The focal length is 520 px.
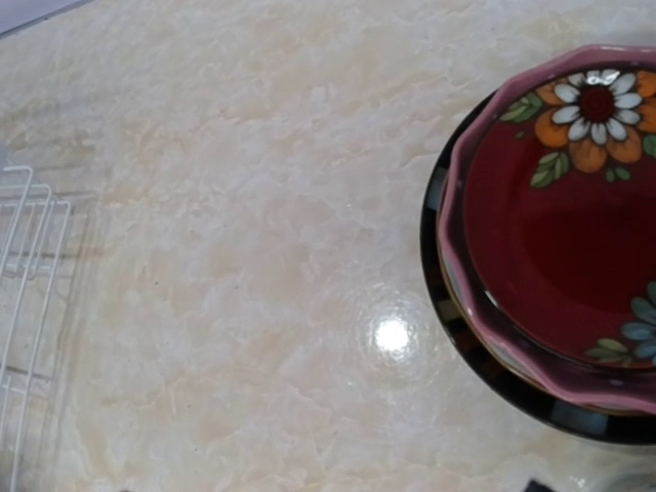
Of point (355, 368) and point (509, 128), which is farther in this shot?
point (355, 368)

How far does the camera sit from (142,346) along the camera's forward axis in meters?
0.389

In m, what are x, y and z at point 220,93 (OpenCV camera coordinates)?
(-0.089, -0.132, 0.439)

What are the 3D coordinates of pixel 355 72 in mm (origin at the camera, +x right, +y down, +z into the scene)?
(25, -135, 393)

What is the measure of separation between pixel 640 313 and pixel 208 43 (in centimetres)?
41.9

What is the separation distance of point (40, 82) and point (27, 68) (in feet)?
0.178

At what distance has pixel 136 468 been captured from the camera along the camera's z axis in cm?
35.8

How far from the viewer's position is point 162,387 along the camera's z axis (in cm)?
37.1

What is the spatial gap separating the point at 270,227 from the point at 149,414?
0.166 metres

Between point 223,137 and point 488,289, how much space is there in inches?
10.42

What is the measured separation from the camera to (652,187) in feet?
0.772

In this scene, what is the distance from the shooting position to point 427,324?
31.5 cm

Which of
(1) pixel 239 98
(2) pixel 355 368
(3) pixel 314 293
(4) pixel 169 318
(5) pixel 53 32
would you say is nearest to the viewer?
(2) pixel 355 368

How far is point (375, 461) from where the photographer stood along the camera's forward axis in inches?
11.81

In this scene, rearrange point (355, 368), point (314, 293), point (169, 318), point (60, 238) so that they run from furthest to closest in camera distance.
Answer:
point (60, 238) > point (169, 318) > point (314, 293) > point (355, 368)

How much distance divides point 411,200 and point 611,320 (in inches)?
6.18

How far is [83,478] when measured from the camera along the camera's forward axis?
37.4 centimetres

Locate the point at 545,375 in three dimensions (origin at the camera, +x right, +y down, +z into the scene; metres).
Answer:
(0.100, 0.058, 0.221)

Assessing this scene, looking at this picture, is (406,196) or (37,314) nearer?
(406,196)

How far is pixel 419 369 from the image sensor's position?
30.8 cm

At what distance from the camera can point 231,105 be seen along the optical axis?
0.430m

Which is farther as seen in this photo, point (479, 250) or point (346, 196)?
point (346, 196)

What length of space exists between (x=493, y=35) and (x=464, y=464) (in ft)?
0.964
